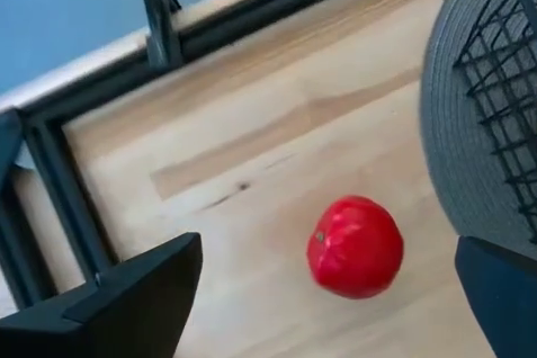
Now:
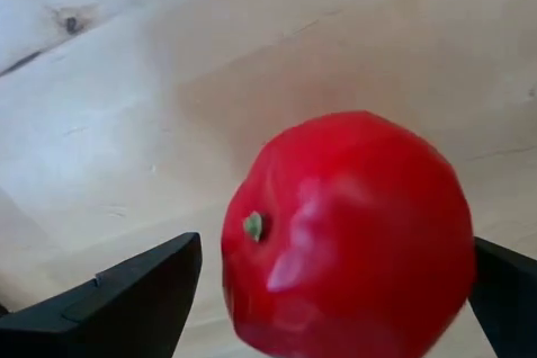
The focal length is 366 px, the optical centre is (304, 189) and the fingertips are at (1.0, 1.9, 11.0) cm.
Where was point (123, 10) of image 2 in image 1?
[262, 181]
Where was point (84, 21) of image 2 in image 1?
[247, 185]
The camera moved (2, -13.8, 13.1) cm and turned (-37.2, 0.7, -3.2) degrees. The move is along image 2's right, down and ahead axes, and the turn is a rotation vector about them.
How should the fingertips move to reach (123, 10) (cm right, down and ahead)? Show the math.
In image 1: (262, 181)
Lens distortion: small
Without the rotation = (262, 181) rotated by (37.2, -0.7, 3.2) degrees = (254, -105)
Disparity in x = 254 − 123 = 131 px
Pixels from centre = 254 − 304 = -50 px
Depth = (focal length × move right − pixels from centre × move ahead) / disparity = (366 × 2 − (-50) × 13.1) / 131 = (732 − (-655)) / 131 = 1387 / 131 = 10.6 cm
Right of the camera = (x − centre x) × depth / focal length = (123 − 304) × 10.6 / 366 = -5.2 cm
Down from the camera = (y − centre y) × depth / focal length = (10 − 189) × 10.6 / 366 = -5.2 cm
From the fingertips = (right, down, depth) − fingertips = (-5.2, -5.2, 10.6) − (1.0, 1.9, 11.0) = (-6.2, -7.1, -0.4) cm
Would the fingertips close on that exact spot? no
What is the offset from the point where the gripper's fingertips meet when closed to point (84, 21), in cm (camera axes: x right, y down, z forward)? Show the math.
In image 1: (247, 185)
Lens distortion: small
Without the rotation = (247, 185) rotated by (37.2, -0.7, 3.2) degrees = (235, -100)
Disparity in x = 235 − 84 = 151 px
Pixels from centre = 235 − 304 = -69 px
Depth = (focal length × move right − pixels from centre × move ahead) / disparity = (366 × 2 − (-69) × 13.1) / 151 = (732 − (-903.9)) / 151 = 1635.9 / 151 = 10.8 cm
Right of the camera = (x − centre x) × depth / focal length = (84 − 304) × 10.8 / 366 = -6.5 cm
Down from the camera = (y − centre y) × depth / focal length = (21 − 189) × 10.8 / 366 = -5.0 cm
From the fingertips = (right, down, depth) − fingertips = (-6.5, -5.0, 10.8) − (1.0, 1.9, 11.0) = (-7.5, -6.9, -0.2) cm
Would the fingertips close on that exact spot? no
